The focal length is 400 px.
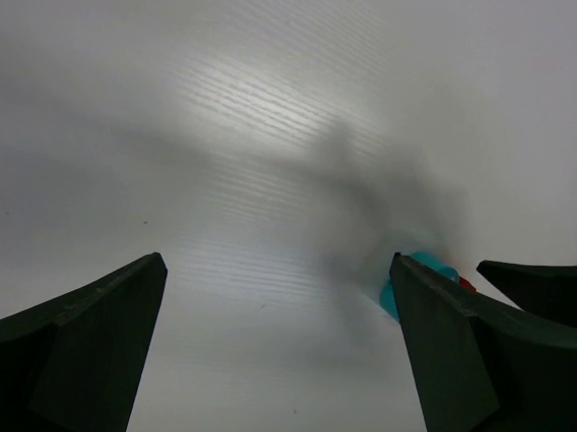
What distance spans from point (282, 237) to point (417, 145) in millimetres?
123

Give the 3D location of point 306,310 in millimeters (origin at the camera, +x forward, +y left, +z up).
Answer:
(310, -14, -74)

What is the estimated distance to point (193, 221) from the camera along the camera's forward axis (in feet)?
0.821

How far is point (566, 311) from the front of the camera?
0.897 ft

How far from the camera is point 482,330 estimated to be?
0.258ft

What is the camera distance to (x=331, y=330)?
32.7 centimetres

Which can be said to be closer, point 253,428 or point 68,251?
point 68,251

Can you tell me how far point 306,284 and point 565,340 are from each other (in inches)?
9.51

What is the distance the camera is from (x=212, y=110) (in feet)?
0.760

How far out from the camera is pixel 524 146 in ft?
1.119

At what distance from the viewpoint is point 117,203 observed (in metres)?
0.230

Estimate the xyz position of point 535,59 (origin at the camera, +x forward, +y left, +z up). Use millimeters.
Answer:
(313, -199, 126)

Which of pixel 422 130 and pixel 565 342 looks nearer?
pixel 565 342

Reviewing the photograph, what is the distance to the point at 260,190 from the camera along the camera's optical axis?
261mm

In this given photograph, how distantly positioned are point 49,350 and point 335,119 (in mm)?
220

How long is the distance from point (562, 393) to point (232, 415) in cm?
30.7

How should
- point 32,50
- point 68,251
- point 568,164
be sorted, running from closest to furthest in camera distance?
point 32,50 → point 68,251 → point 568,164

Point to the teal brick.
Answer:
(432, 262)
